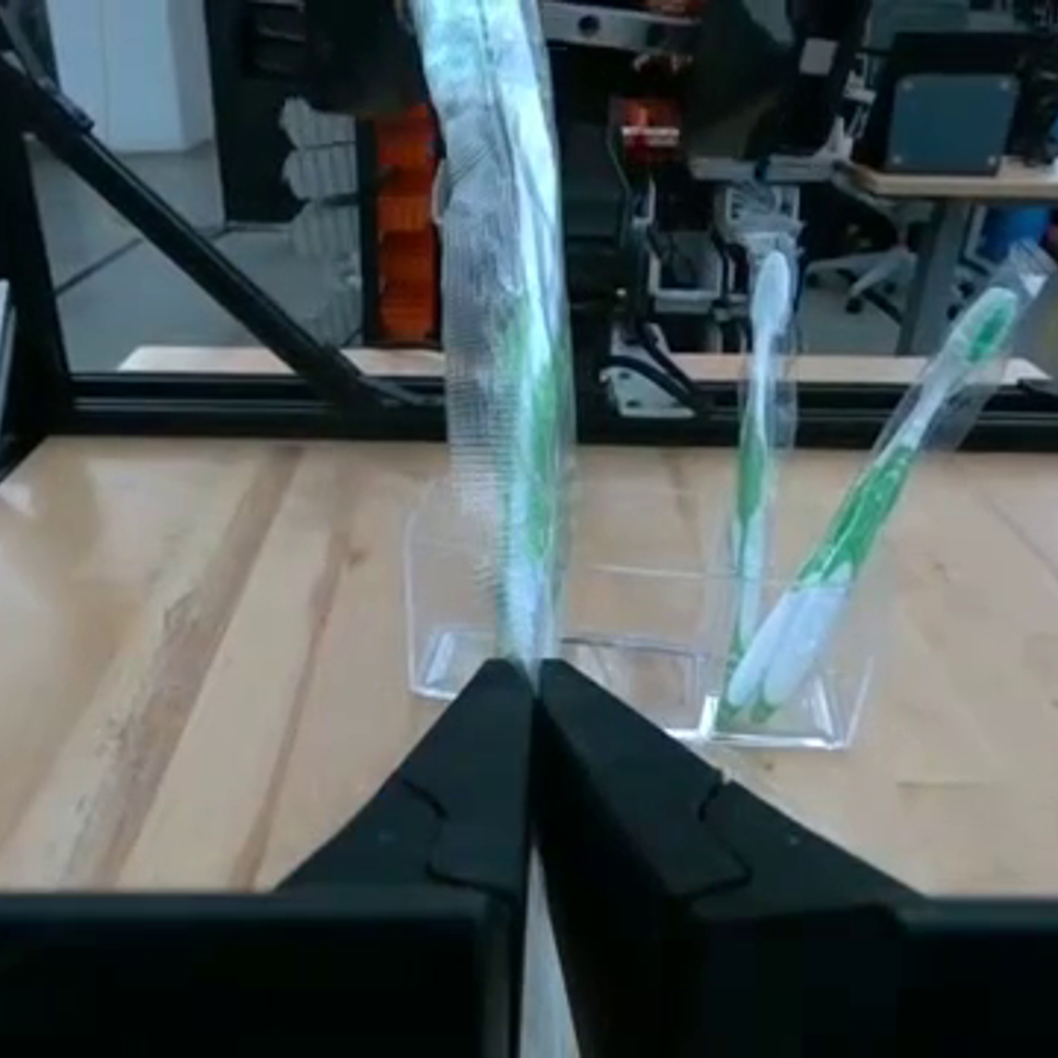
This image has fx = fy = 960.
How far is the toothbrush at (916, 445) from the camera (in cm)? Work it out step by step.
True size ≈ 18.1 cm
Endpoints: (743, 714), (1016, 291)
Apparent size = sqrt((1016 - 743)^2 + (714 - 291)^2) = 503 px
Depth = focal length * true size / apparent size = 960 * 18.1 / 503 = 34.5 cm
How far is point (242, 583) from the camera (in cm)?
48.0
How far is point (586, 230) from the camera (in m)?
0.555
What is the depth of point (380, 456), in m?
0.604
